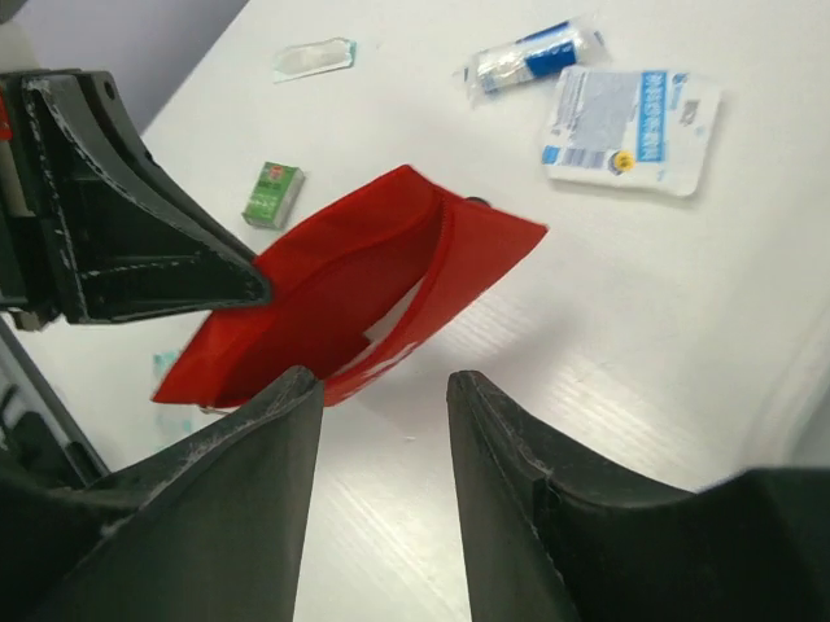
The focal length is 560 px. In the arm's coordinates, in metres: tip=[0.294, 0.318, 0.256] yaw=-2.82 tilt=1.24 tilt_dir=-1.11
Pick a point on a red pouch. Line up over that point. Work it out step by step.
Red pouch: pixel (402, 246)
Spot straight below the gripper: (529, 455)
Offset right in the picture ~ -0.022 m
Offset up in the picture ~ 0.075 m
Picture right, in the arm's axes = (cos(yaw), sin(yaw)) = (cos(-2.82), sin(-2.82)) = (-0.949, -0.316)
Picture up, in the arm's axes = (-sin(yaw), cos(yaw)) = (0.316, -0.949)
Move = offset right * picture right + offset up * picture up = -0.022 * (-0.949, -0.316) + 0.075 * (0.316, -0.949) = (0.045, -0.064) m
Goal = tip + move = (0.294, 0.318) + (0.045, -0.064) = (0.339, 0.254) m
Length of the move = sqrt(0.045**2 + (-0.064)**2) = 0.078 m
Lined up before the move (within 0.02 m)? 0.078 >= 0.02, so no
